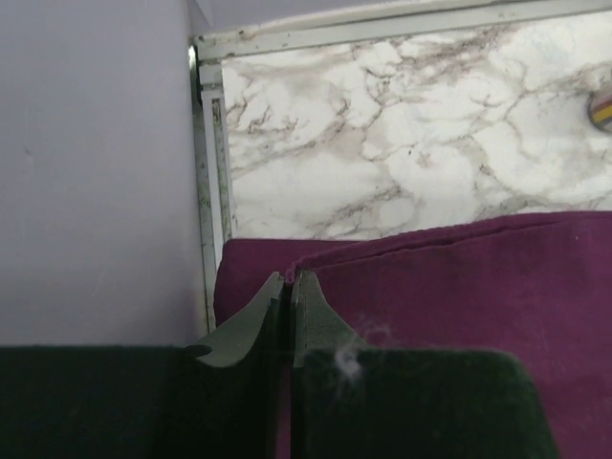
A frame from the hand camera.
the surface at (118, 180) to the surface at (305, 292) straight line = 16.6 cm
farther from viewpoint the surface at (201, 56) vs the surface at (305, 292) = the surface at (201, 56)
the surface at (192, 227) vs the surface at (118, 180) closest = the surface at (118, 180)
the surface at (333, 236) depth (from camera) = 36.1 cm
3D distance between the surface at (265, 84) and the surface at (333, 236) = 17.4 cm
